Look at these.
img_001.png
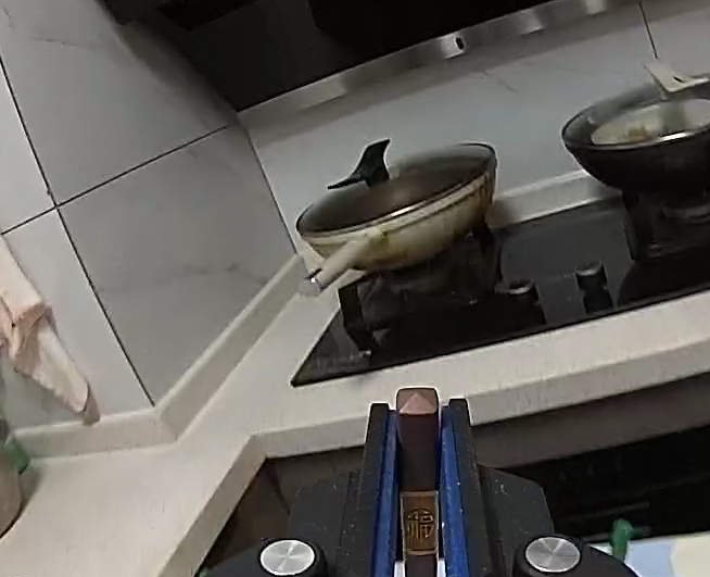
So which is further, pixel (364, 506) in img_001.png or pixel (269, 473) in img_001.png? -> pixel (269, 473) in img_001.png
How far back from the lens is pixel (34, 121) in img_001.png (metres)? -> ~0.800 metres
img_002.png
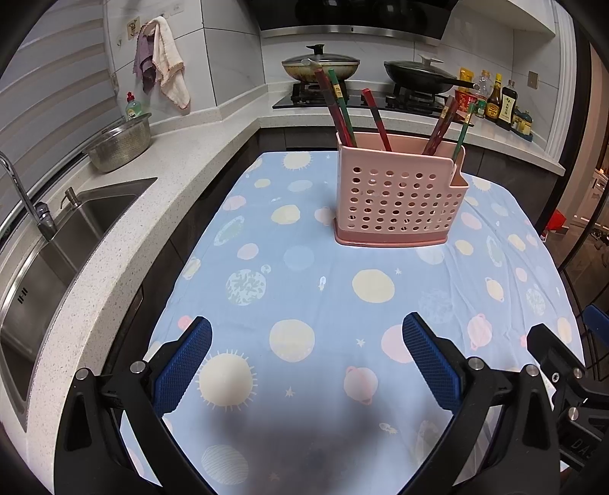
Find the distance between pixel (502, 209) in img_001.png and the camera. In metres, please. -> ~1.224 metres
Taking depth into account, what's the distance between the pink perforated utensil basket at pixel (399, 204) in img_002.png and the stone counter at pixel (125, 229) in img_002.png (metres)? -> ~0.415 metres
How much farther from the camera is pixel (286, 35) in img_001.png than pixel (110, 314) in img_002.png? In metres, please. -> 0.888 metres
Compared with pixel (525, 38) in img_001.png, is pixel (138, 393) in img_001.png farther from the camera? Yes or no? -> no
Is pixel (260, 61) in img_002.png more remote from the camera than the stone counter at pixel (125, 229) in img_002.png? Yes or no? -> yes
